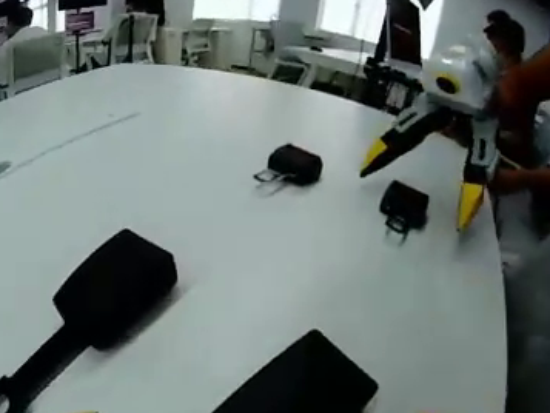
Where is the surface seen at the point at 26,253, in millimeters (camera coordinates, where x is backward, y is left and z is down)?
(-211, 205, 30)

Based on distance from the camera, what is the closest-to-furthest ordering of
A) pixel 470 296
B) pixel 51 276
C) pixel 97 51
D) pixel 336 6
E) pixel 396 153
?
pixel 51 276, pixel 470 296, pixel 396 153, pixel 97 51, pixel 336 6

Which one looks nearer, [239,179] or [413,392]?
[413,392]

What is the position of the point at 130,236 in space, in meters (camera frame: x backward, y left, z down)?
(-0.201, 0.096, 0.018)

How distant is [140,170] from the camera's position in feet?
1.116

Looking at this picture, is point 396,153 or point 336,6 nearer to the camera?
point 396,153

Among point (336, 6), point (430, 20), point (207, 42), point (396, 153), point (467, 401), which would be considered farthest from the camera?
point (207, 42)

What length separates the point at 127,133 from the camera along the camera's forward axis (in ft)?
1.417

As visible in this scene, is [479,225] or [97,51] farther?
[97,51]

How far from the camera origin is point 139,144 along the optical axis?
15.86 inches

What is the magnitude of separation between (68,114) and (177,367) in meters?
0.554

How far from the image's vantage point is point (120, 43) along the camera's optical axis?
2306 millimetres

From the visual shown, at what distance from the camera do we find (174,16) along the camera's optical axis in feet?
14.317

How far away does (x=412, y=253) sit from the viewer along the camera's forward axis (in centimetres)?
27.8

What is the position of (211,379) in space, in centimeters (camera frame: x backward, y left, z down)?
(-15.6, 3.4, 9.3)

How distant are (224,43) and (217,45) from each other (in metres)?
0.102

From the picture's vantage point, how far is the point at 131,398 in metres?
0.137

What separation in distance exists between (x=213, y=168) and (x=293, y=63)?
210.9cm

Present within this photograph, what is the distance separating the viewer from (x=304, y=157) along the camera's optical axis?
352 millimetres

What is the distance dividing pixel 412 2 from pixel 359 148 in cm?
71.0

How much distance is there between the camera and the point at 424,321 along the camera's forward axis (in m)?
0.211

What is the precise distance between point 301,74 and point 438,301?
7.395 ft

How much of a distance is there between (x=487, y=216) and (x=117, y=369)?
0.448m
